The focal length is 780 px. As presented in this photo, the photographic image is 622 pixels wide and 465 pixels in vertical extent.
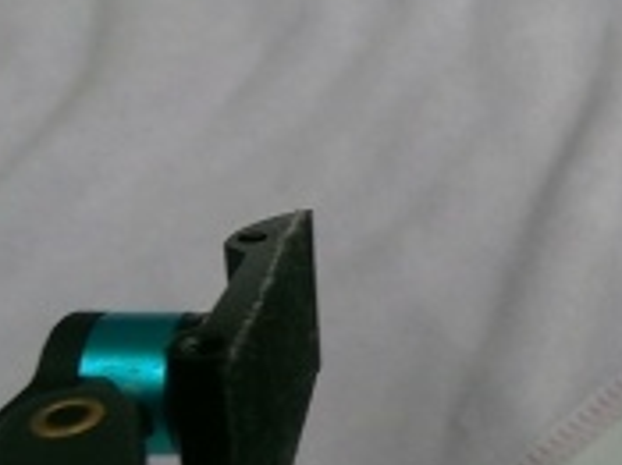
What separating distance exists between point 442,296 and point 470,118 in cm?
5.6

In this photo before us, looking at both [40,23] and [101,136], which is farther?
[40,23]

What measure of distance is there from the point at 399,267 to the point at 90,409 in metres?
0.124

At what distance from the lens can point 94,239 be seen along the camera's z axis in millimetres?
208

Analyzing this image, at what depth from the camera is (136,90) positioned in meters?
0.235

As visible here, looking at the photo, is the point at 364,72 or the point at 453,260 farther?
the point at 364,72

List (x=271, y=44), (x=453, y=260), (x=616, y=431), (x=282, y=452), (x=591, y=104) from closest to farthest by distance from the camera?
(x=282, y=452)
(x=616, y=431)
(x=453, y=260)
(x=591, y=104)
(x=271, y=44)

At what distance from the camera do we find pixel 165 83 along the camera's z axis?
0.771 ft

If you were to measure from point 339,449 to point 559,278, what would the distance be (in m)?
0.066

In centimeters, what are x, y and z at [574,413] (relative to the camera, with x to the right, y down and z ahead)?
(5.7, 4.0, 16.2)

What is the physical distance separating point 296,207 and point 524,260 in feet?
0.197

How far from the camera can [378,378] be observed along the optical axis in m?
0.174

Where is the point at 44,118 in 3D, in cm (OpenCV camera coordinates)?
(-7.5, -3.3, 23.5)

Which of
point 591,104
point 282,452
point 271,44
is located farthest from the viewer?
point 271,44

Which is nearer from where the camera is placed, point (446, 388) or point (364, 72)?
point (446, 388)

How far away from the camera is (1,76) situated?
248mm

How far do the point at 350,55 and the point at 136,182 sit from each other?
71 mm

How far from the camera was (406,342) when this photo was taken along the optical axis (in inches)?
7.01

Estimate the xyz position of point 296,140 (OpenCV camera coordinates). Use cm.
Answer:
(-0.3, -2.5, 21.6)

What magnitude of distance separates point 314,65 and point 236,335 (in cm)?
16.4

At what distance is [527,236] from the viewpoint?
0.616ft

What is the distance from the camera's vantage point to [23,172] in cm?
22.5

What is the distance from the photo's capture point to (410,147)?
0.684ft
